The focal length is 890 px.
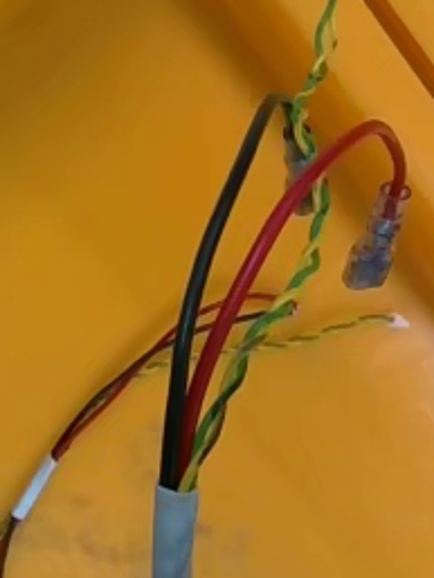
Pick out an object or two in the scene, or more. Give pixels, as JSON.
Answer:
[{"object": "cable", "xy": [248, 266]}]

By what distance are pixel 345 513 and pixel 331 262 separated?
87 millimetres

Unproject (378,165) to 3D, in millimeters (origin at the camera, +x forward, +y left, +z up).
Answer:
(248, -45, 35)

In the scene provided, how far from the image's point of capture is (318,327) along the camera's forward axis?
0.929 feet

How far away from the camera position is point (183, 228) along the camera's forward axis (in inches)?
10.63

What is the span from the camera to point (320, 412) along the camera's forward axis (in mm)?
292

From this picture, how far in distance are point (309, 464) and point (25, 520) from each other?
0.094 metres

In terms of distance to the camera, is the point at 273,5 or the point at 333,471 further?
the point at 333,471

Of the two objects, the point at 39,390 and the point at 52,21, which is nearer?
the point at 52,21

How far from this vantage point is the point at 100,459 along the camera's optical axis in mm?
289

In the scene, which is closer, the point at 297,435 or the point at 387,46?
the point at 387,46

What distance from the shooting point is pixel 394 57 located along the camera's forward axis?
198 millimetres

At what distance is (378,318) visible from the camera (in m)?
0.282

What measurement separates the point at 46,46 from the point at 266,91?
0.066m

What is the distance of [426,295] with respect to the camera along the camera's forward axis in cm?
28.3

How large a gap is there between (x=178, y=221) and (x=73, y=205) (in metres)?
0.032

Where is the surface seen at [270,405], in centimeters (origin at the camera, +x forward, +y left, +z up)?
(28.9, -1.7, -3.7)

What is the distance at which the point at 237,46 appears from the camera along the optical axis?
0.839ft
